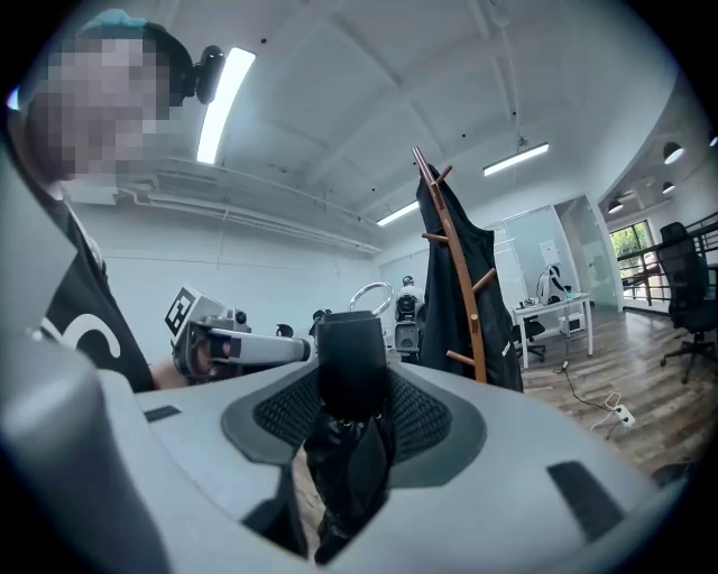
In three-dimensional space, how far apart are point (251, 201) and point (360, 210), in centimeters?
241.2cm.
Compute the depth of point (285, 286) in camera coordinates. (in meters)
2.913m.
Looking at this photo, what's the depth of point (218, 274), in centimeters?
212.5cm.
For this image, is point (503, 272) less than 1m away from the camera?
No.
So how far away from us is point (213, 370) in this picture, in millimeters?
138mm.
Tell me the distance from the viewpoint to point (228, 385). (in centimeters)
5.0cm.
